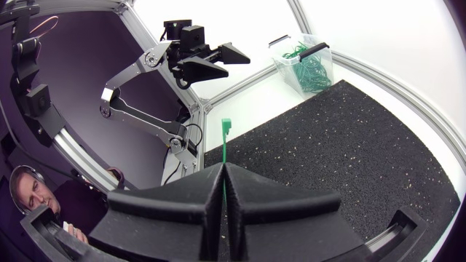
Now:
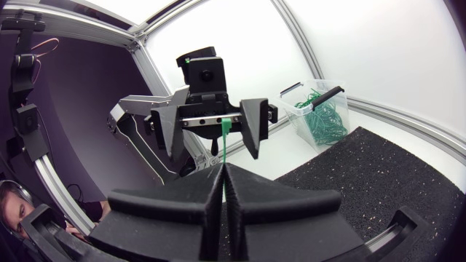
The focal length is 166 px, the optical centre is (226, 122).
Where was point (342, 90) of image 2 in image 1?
[327, 46]
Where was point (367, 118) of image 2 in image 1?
[348, 72]
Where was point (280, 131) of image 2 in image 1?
[269, 78]
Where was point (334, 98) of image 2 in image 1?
[320, 52]
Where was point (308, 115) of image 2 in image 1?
[295, 65]
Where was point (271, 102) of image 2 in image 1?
[260, 51]
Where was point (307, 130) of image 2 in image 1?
[294, 78]
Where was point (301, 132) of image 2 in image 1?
[289, 79]
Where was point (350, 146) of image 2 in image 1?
[333, 96]
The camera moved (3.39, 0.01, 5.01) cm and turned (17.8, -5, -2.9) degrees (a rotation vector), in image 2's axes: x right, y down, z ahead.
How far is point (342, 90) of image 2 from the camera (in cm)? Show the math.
Same point in image 1: (327, 46)
Lens distortion: too large to triangulate
Depth by eye ≈ 36.5 cm
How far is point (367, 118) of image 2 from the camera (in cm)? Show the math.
Same point in image 1: (348, 72)
Lens distortion: too large to triangulate
Depth by eye ≈ 42.8 cm
